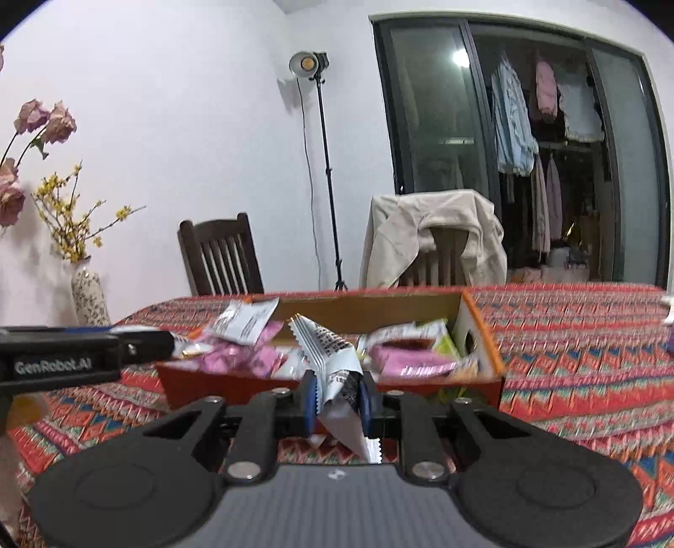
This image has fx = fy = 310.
larger camera distance the surface at 365,47 or the surface at 428,226	The surface at 365,47.
larger camera distance the surface at 139,339 or the surface at 420,71	The surface at 420,71.
distance from the surface at 302,81 to the surface at 325,219	95 centimetres.
depth of the surface at 445,47	153 centimetres.
